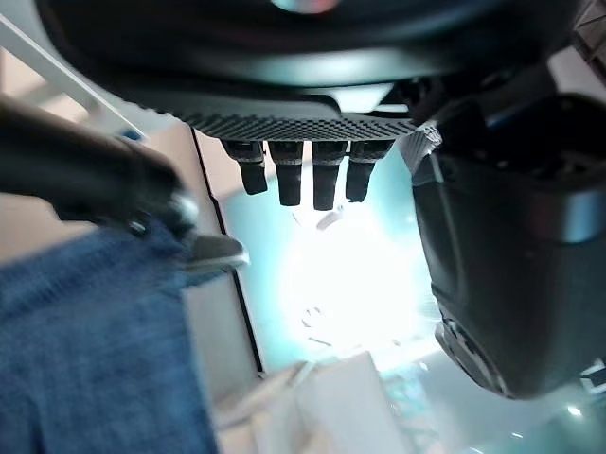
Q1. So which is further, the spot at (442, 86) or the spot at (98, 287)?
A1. the spot at (98, 287)

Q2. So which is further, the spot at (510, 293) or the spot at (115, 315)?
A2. the spot at (115, 315)

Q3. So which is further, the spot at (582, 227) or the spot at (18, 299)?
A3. the spot at (18, 299)

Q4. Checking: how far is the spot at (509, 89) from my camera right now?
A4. 5.0 centimeters

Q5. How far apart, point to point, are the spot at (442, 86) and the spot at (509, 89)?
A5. 1.1 centimeters

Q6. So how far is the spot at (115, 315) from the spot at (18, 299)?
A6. 7.6 centimeters

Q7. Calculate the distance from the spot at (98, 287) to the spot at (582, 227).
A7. 21.5 centimeters

